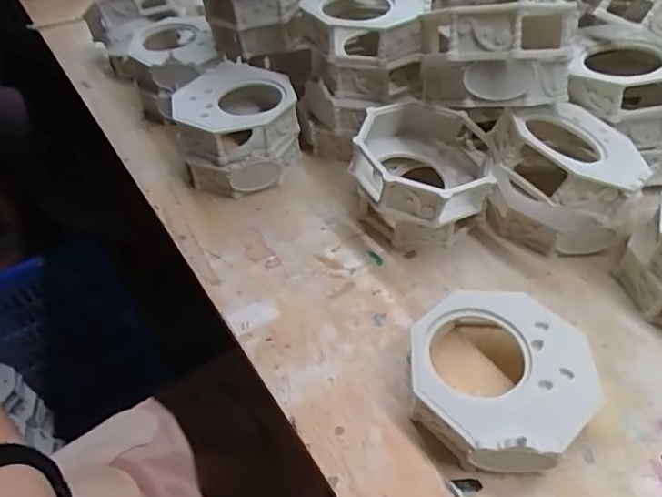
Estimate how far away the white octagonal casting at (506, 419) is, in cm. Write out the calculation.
Endpoints: (410, 381), (599, 381)
Actual span: about 12.8 cm
Apparent span = 599 - 410 = 189 px
Focal length: about 510 px
Depth = focal length * actual span / apparent span = 510 * 12.8 / 189 = 34.5 cm
